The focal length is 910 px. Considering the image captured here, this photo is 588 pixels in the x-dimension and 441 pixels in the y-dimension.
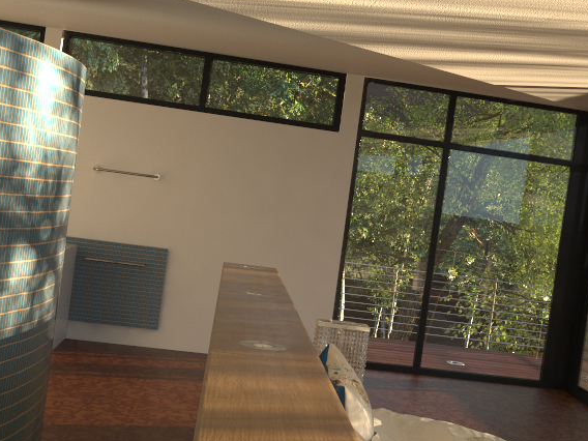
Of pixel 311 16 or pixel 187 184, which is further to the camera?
pixel 187 184

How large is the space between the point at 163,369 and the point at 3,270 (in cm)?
450

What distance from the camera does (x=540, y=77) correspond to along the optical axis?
5067 millimetres

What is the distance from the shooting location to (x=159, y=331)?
7.66 meters

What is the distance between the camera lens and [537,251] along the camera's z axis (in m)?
7.94

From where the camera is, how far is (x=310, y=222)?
7.70 metres

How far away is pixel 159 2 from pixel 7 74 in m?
0.86

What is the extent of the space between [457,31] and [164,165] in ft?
14.7

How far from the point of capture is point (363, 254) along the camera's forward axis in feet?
25.7

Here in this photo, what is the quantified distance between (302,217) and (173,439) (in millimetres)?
3000

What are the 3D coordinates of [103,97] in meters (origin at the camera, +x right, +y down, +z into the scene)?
(-1.55, -1.00, 7.63)

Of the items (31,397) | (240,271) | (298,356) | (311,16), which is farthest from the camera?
(240,271)

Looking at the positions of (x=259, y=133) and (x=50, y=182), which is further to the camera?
(x=259, y=133)

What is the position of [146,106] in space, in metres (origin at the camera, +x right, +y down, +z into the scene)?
(-1.19, -0.93, 7.58)

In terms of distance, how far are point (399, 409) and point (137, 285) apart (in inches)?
97.3

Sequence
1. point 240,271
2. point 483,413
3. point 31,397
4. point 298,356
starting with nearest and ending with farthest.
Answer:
point 298,356 < point 31,397 < point 240,271 < point 483,413

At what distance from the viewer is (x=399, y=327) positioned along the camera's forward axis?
7.89m

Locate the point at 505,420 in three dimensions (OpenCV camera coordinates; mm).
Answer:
(1523, 1445, 6481)

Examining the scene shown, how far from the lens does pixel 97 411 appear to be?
17.9ft

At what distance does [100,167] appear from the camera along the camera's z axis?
7.58 m

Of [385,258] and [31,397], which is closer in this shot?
[31,397]

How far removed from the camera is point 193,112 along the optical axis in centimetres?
761

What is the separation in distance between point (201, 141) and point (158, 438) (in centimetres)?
317
